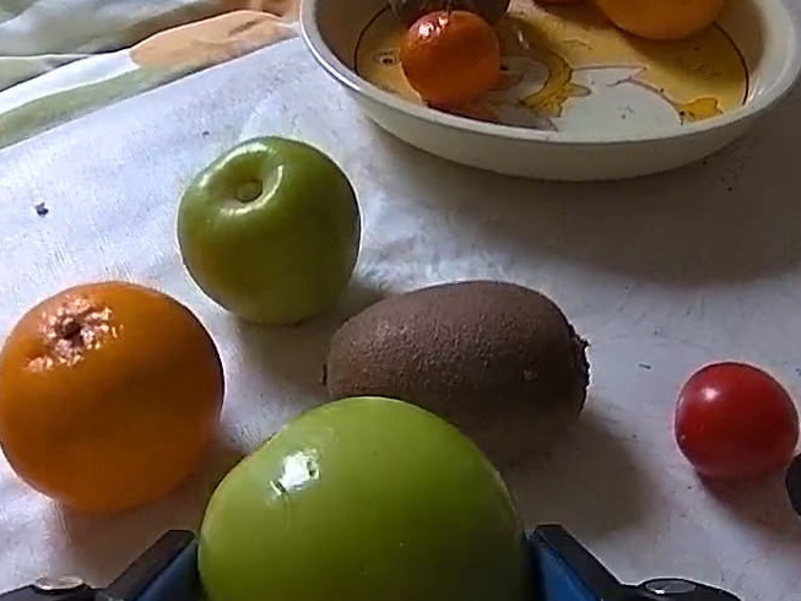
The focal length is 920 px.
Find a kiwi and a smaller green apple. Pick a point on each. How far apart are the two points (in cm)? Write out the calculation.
Kiwi: pixel (460, 364), depth ≈ 21.9 cm
Smaller green apple: pixel (268, 229), depth ≈ 24.7 cm
Gap across the image ≈ 6.1 cm
Depth gap = 24.7 - 21.9 = 2.8 cm
Distance = √(gap across the image² + depth gap²) = √(6.1² + 2.8²) = 6.7 cm
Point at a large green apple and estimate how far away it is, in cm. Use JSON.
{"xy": [363, 562], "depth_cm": 12.3}
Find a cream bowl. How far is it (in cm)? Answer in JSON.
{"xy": [626, 140], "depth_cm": 26.9}
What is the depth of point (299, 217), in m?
0.250
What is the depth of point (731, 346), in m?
0.257
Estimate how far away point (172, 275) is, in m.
0.296
